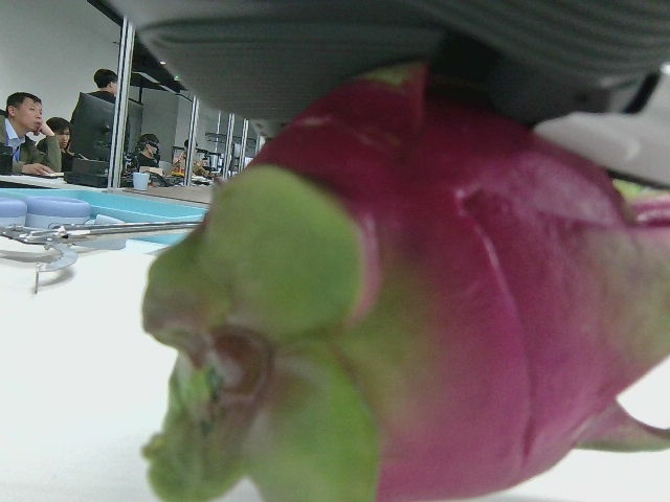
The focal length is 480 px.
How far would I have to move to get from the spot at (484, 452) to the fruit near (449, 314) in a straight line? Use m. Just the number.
0.024

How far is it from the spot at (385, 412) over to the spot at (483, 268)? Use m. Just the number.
0.026

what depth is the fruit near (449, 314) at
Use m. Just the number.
0.070

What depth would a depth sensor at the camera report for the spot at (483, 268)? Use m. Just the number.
0.069

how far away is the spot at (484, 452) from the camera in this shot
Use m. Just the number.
0.075

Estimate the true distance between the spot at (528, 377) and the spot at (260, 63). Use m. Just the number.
0.064

